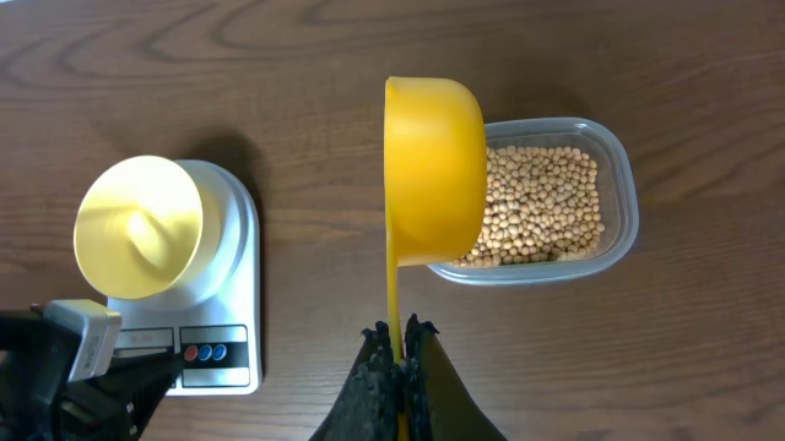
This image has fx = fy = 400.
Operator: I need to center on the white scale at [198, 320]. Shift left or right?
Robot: left
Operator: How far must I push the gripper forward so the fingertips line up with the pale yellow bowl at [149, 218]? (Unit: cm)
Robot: 26.0
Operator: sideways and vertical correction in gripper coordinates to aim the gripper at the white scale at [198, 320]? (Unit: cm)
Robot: 17.6 left and 16.4 down
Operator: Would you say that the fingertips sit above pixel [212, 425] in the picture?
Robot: yes
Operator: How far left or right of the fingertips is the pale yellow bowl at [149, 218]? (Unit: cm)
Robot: 22.4 left
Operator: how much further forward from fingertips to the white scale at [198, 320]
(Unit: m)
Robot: 0.218
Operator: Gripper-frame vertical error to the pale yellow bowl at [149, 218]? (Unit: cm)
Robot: 8.1 down
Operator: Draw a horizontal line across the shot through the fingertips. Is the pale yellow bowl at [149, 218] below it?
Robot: no
